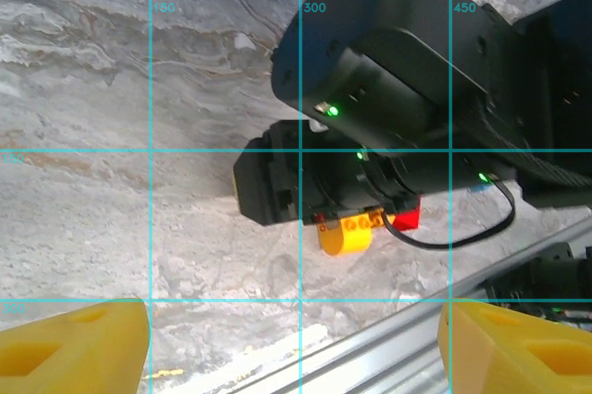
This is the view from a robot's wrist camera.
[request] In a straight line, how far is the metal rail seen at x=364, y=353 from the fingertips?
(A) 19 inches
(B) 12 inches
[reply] B
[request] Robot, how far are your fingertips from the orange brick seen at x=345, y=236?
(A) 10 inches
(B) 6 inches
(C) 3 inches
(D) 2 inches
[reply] A
